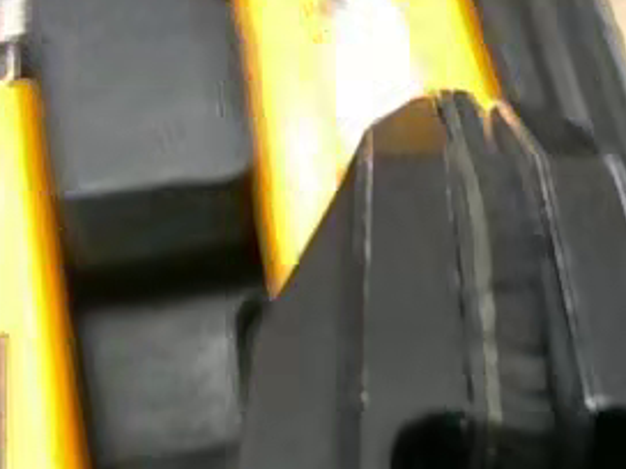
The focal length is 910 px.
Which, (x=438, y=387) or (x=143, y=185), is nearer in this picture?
(x=438, y=387)

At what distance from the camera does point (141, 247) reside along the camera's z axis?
103 mm

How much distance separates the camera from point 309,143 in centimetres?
10.0

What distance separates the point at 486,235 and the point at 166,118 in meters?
0.050

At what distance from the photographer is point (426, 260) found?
0.064 metres

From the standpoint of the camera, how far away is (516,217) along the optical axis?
67 millimetres

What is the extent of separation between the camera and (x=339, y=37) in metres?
0.104

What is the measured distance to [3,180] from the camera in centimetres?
10.7

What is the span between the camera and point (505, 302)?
0.062 metres

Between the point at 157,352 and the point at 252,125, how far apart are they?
0.087 ft

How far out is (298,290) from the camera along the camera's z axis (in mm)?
66

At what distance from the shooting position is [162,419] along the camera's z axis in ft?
0.317

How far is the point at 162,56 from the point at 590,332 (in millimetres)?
67

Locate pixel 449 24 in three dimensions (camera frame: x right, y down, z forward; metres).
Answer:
(0.016, -0.025, 0.104)

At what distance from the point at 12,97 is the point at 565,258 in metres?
0.074

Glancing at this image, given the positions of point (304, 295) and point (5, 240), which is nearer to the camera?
point (304, 295)

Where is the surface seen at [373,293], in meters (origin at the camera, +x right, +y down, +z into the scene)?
(0.004, 0.004, 0.063)

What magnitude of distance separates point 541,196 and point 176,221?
47 millimetres

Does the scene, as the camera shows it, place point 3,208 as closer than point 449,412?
No

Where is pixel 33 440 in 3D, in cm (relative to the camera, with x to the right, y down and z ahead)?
(-2.6, 1.9, 9.2)
